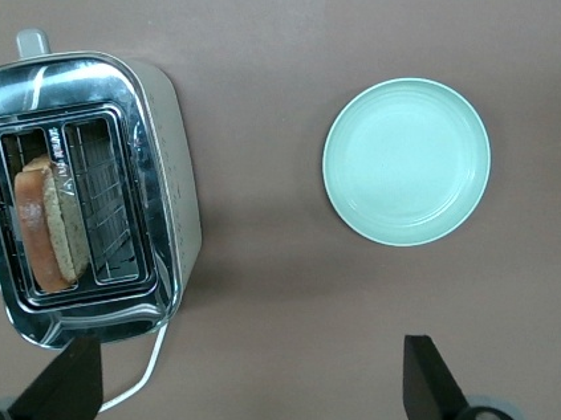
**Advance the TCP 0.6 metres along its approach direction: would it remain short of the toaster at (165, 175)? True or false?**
false

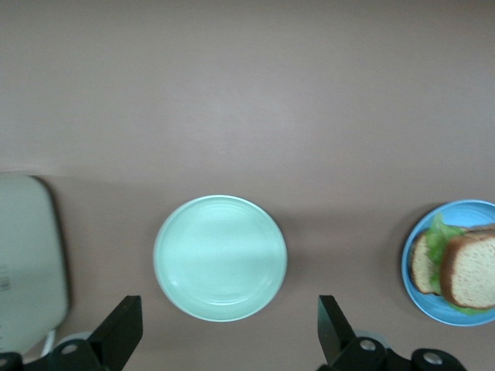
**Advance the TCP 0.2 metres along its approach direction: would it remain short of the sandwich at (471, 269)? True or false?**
true

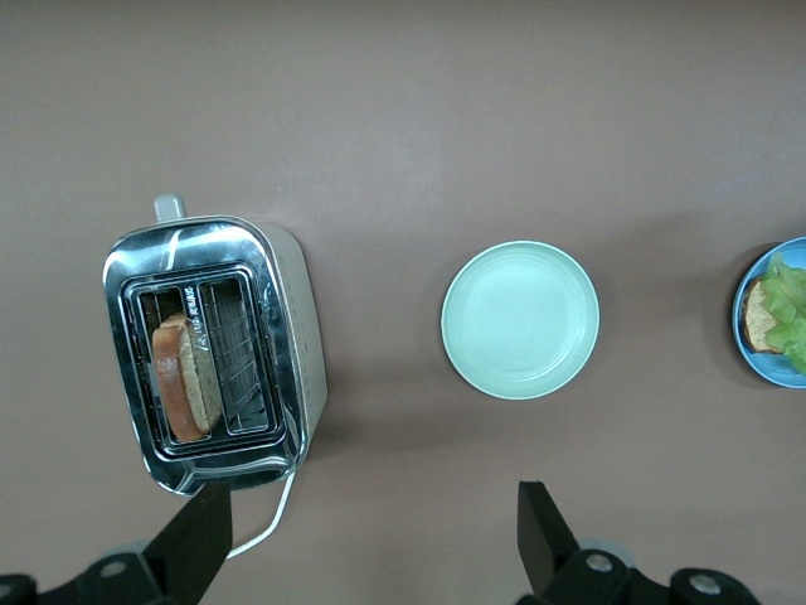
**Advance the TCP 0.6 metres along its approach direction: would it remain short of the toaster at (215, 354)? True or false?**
false

